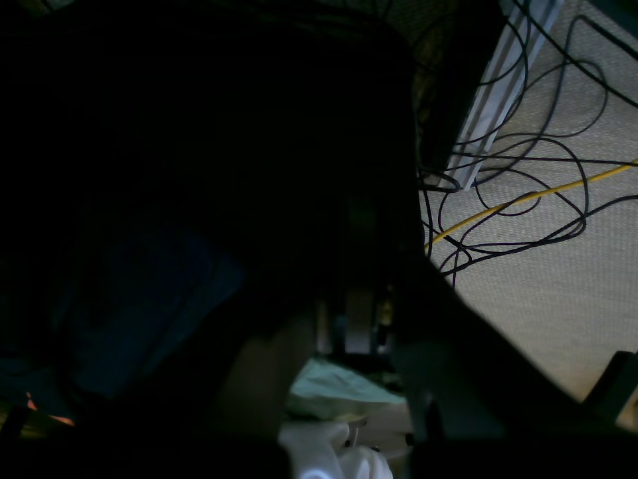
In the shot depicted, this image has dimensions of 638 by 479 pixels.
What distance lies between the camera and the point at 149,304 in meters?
0.213

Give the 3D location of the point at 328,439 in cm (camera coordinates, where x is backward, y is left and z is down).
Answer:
(-28.7, -0.8, 16.0)

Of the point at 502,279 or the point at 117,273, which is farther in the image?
the point at 502,279

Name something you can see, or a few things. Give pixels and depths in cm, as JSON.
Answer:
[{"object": "floor", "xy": [583, 280], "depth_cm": 86.8}]

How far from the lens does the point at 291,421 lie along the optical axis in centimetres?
29.1

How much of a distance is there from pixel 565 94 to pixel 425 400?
2.201 feet

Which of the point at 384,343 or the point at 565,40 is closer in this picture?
the point at 384,343

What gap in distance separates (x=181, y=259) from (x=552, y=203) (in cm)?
76.0

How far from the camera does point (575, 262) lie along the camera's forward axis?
83.1 cm

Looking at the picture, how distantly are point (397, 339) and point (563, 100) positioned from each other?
2.176 feet

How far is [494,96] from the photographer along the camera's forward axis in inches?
21.19

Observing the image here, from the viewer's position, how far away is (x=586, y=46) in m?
0.501

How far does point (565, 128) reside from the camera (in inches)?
23.35

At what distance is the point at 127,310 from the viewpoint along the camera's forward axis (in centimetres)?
21.2

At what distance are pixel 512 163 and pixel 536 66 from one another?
182 millimetres

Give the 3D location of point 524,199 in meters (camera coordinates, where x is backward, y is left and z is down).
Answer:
(-0.718, -0.429, -0.084)

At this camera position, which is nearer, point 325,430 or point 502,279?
point 325,430

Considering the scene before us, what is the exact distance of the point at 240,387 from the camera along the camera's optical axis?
6.0 cm
